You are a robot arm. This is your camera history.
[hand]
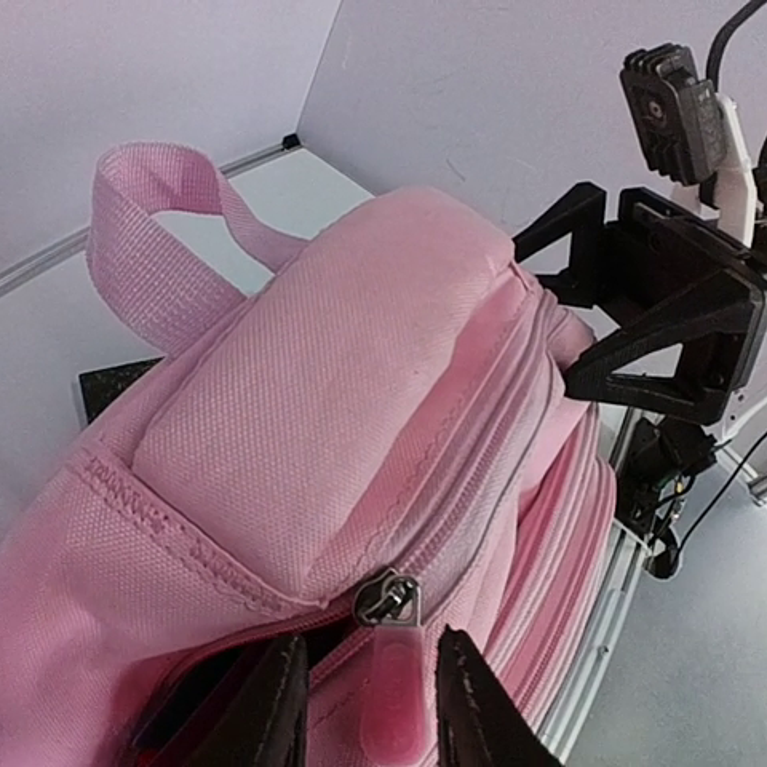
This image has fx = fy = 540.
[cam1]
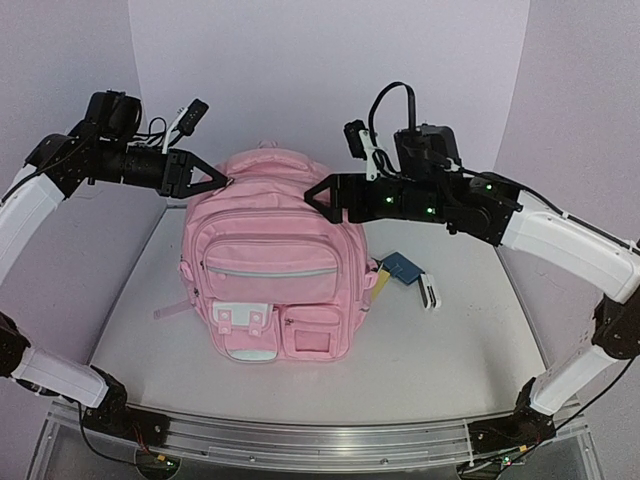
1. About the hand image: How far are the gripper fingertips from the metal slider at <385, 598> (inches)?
0.4 inches
